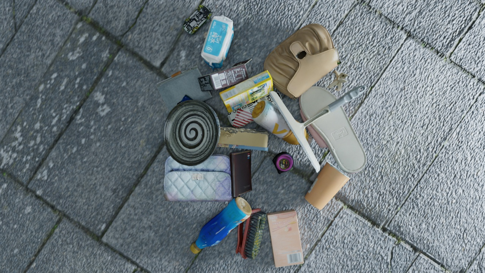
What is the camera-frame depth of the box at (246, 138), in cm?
96.7
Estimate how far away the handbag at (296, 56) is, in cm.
95.2
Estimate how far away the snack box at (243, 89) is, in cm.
92.9
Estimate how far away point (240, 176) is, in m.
0.965
